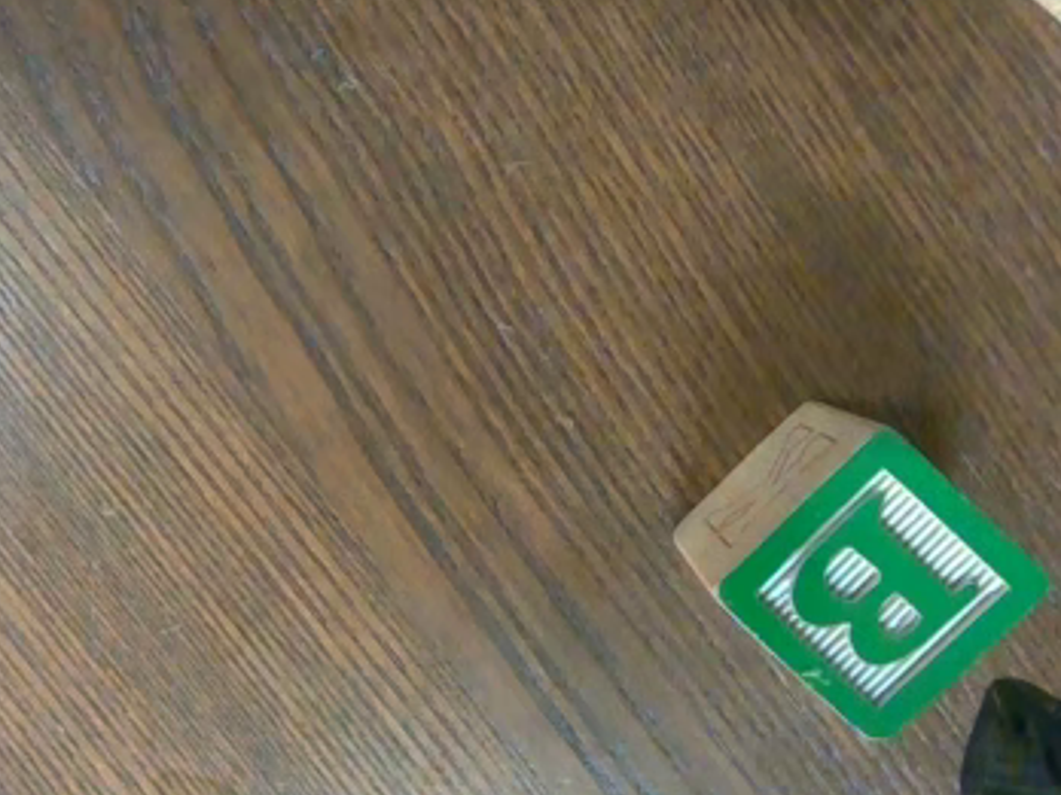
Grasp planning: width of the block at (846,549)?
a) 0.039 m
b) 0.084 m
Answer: a
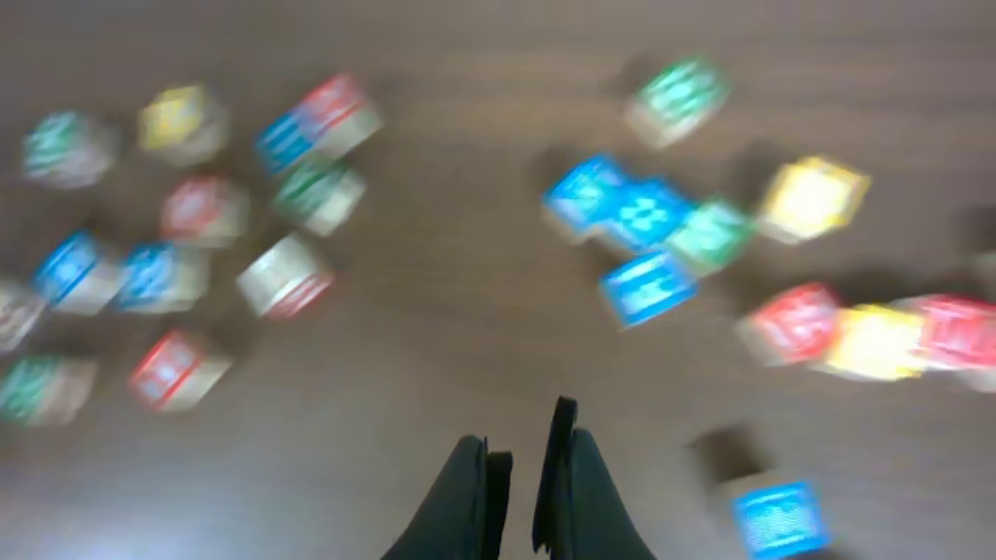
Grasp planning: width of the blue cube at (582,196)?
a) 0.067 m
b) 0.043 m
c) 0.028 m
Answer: b
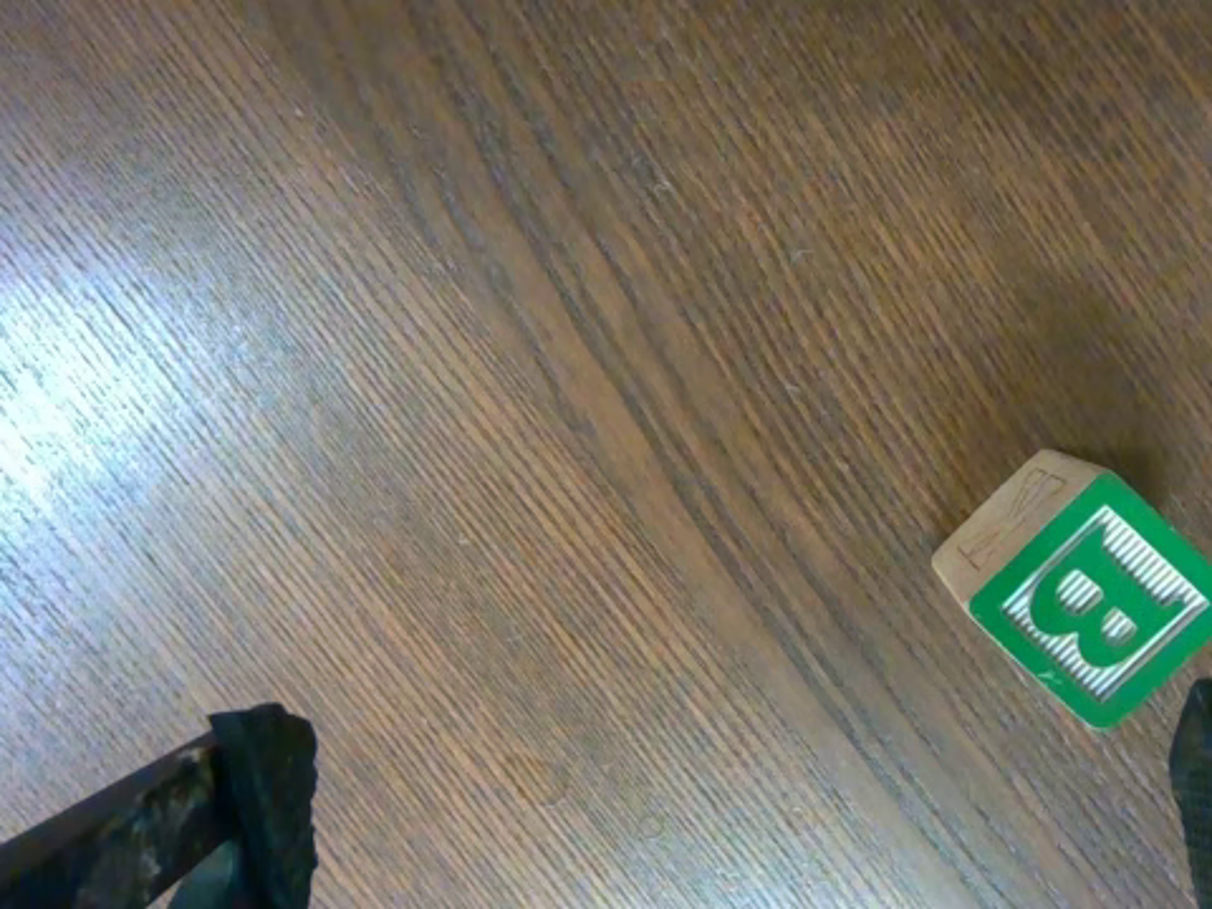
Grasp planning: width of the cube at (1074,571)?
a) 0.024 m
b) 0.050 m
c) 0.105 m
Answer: b
